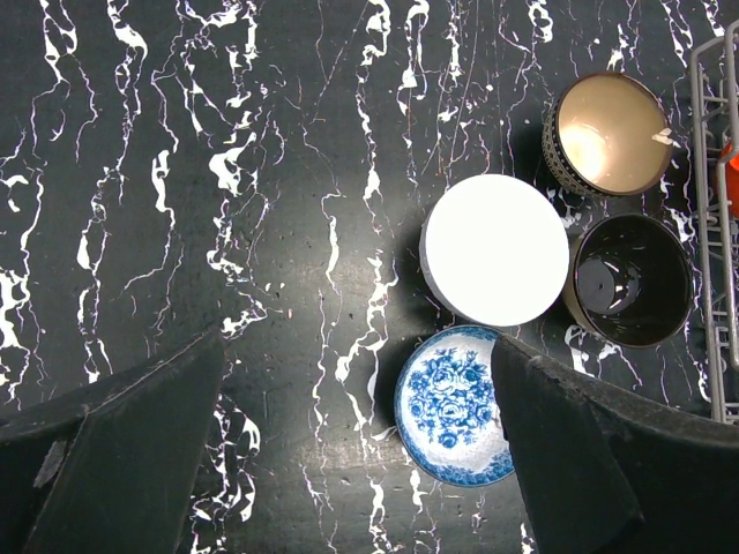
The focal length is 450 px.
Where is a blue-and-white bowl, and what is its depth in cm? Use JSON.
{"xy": [447, 416], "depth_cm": 37.6}
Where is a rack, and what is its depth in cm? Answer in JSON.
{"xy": [714, 109], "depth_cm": 46.7}
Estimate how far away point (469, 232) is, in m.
0.341
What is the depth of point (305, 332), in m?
0.375
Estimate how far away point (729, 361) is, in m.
0.438
